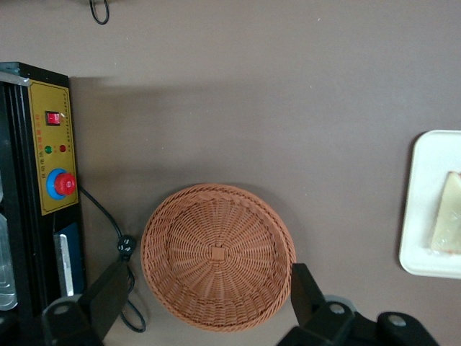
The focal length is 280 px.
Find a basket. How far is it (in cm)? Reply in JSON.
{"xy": [217, 217], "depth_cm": 54.3}
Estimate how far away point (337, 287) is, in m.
0.547
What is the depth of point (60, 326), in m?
0.094
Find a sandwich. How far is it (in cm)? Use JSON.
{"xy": [446, 220], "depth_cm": 49.9}
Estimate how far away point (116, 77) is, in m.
0.542
